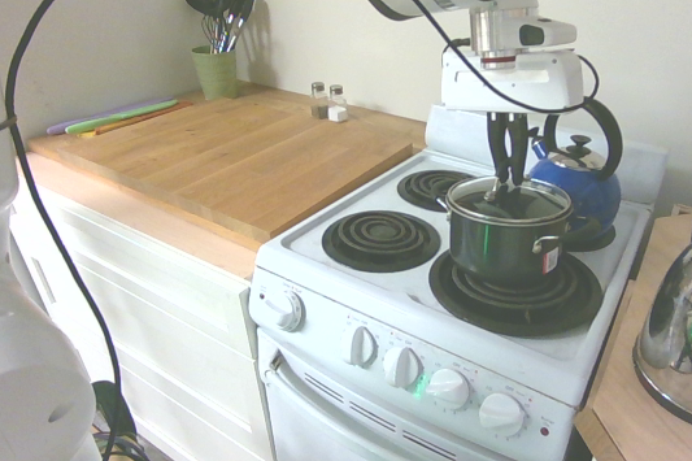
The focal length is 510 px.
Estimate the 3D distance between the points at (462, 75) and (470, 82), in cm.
1.7
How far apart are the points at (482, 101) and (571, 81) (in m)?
0.128
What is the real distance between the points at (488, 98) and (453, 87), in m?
0.061
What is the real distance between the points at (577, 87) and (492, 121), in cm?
12.4
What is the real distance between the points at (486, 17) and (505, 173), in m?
0.206
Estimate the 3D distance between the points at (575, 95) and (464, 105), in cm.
16.0
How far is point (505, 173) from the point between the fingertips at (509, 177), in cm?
0.8
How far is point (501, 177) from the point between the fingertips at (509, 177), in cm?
1.2
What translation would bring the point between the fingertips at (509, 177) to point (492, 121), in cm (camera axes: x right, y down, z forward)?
-2.6, -7.4, -1.9
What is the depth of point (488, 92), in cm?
66.9
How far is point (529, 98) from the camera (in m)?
0.629
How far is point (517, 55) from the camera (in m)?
0.613
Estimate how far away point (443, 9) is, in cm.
58.1
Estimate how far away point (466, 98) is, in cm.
69.7
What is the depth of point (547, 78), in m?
0.605
